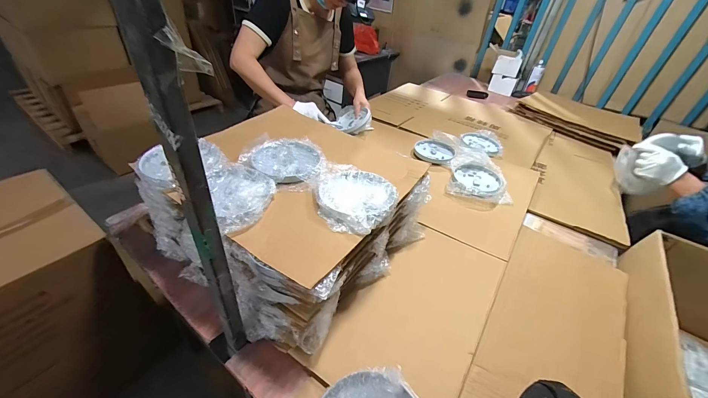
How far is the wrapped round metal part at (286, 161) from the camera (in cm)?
61.1
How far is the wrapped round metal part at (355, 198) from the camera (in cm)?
54.3
